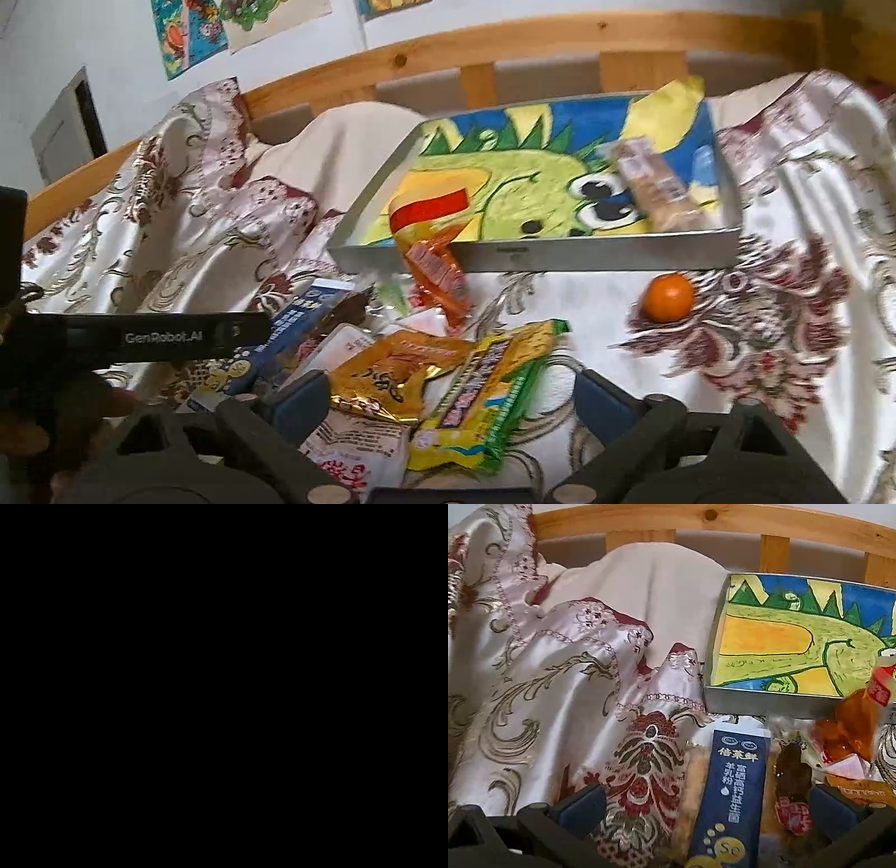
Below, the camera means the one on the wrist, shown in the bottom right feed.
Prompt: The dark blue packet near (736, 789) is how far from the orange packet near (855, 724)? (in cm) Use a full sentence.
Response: The real-world distance between the orange packet near (855, 724) and the dark blue packet near (736, 789) is approximately 11.6 cm.

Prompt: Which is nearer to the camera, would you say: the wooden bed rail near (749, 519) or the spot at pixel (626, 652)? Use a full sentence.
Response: Between the wooden bed rail near (749, 519) and the spot at pixel (626, 652), the one that comes first in depth is the spot at pixel (626, 652).

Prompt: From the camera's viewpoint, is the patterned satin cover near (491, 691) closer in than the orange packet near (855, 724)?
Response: no

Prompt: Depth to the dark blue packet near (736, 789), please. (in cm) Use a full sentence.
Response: Relative to the camera, the dark blue packet near (736, 789) sits at a depth of 19.0 cm.

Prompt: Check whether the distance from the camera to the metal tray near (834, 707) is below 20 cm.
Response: no

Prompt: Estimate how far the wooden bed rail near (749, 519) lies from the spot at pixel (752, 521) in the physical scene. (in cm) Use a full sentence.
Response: Measured point to point, the spot at pixel (752, 521) and the wooden bed rail near (749, 519) are 0.6 cm apart.

